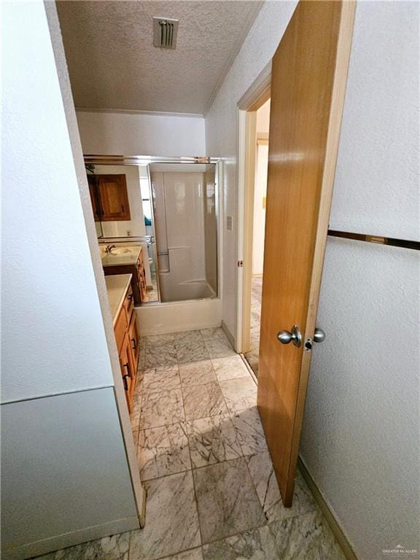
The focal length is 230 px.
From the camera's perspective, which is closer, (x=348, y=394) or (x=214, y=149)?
(x=348, y=394)

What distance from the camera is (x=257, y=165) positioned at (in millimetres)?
3857

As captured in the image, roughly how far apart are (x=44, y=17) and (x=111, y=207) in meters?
2.27

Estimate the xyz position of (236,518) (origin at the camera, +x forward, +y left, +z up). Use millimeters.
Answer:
(1060, -124, -1113)

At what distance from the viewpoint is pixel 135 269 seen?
2.27 meters

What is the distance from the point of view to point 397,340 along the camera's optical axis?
658 millimetres

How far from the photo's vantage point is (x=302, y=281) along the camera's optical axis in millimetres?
813

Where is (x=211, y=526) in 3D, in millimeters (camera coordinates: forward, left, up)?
(1032, -5, -1124)

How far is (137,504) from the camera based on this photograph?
39.7 inches

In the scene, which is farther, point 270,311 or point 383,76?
point 270,311

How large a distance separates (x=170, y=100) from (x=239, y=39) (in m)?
1.14

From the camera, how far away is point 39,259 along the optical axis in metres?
0.65

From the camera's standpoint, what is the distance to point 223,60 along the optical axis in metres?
1.70

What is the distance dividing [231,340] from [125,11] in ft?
8.18

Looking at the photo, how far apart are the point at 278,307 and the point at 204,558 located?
3.58 feet

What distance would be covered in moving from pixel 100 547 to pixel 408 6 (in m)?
2.11

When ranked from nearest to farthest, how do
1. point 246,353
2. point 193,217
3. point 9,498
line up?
point 9,498, point 246,353, point 193,217

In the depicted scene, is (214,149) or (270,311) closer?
(270,311)

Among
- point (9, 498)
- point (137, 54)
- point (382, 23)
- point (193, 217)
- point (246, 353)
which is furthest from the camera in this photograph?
point (193, 217)

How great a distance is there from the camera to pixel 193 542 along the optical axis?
985mm

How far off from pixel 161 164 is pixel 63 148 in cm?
220

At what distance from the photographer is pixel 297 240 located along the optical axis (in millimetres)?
858

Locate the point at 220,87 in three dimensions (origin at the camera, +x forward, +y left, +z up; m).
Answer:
(2.05, -0.10, 1.75)
